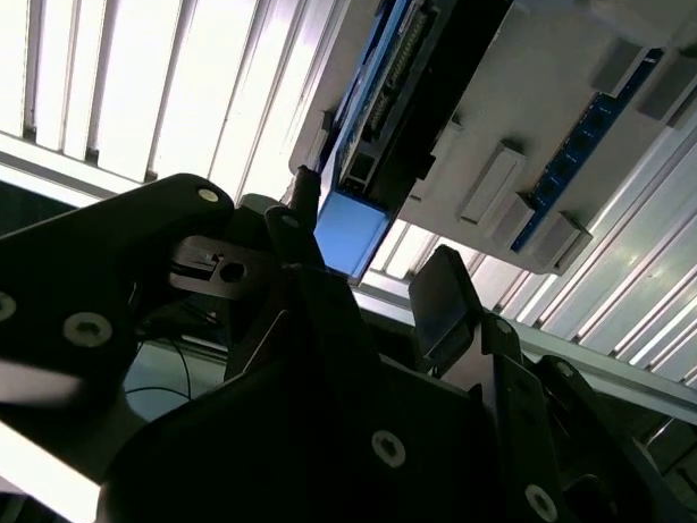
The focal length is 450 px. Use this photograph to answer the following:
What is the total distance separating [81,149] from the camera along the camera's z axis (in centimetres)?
29.2

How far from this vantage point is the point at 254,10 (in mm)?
250

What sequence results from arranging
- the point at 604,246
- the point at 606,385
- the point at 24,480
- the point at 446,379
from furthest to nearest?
1. the point at 606,385
2. the point at 604,246
3. the point at 446,379
4. the point at 24,480

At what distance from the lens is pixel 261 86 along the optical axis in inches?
10.71

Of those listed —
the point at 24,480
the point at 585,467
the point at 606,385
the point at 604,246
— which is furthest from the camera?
the point at 606,385

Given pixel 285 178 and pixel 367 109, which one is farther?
pixel 285 178

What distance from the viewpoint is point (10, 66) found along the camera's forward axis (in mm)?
264

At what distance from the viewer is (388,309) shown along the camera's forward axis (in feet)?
1.178

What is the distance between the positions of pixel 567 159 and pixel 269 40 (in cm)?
19.2

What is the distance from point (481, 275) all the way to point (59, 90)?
312 millimetres

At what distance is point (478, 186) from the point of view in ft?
0.954

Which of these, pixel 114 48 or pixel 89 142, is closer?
pixel 114 48

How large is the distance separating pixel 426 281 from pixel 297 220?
0.055 m

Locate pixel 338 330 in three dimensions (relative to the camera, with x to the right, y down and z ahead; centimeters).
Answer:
(-0.2, 1.2, 8.0)

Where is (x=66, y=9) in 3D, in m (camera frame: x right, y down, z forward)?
(-0.160, -0.143, 0.249)

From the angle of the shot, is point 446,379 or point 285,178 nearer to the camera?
point 446,379

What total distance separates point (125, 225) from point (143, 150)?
23.8 cm

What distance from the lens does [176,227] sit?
0.090 meters

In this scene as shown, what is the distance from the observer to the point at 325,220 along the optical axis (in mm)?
145

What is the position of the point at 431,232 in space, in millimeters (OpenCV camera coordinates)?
(59, -21, 317)

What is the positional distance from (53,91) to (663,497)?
1.122ft

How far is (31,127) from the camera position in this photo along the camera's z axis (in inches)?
11.22

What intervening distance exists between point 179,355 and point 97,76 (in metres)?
1.143
